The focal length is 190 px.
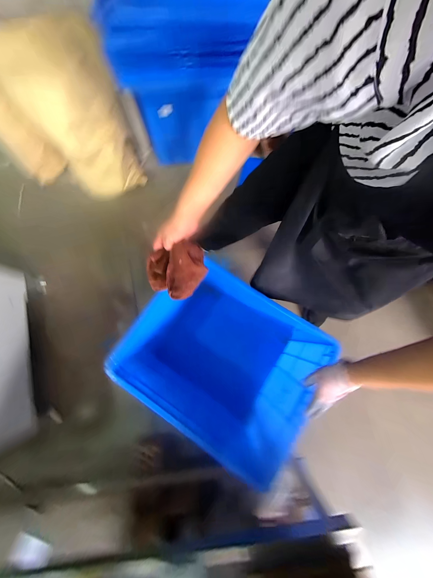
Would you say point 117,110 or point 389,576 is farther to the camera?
point 117,110

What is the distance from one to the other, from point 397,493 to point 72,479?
48.83 inches

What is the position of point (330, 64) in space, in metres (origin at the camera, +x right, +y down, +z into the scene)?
(0.075, -0.148, 0.127)

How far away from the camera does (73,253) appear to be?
1146 millimetres

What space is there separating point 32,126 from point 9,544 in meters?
1.80

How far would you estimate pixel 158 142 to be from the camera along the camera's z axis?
105.6 cm

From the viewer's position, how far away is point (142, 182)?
113.4cm

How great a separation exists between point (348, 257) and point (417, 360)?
27.7 cm

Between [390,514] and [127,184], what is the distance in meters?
1.71

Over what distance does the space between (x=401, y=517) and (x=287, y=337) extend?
2.054 ft

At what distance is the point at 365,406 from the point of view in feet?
2.90

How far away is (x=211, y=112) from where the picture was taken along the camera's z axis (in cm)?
96.6

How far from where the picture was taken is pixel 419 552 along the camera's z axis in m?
0.53

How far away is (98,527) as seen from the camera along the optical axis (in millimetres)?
696

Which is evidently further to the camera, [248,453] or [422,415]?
[422,415]

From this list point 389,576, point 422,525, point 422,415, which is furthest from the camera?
point 422,415

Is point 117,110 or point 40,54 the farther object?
point 117,110

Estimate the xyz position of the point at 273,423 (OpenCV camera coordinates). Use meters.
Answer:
(0.218, 0.509, 0.731)

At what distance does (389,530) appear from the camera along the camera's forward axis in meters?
0.54

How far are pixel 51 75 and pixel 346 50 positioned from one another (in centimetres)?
112.2

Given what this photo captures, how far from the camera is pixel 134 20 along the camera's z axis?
0.58 m

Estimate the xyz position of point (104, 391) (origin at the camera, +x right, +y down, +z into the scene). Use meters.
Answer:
(-0.610, 0.557, 1.048)

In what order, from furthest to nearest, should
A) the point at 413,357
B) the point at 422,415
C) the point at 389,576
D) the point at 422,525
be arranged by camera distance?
1. the point at 422,415
2. the point at 422,525
3. the point at 389,576
4. the point at 413,357
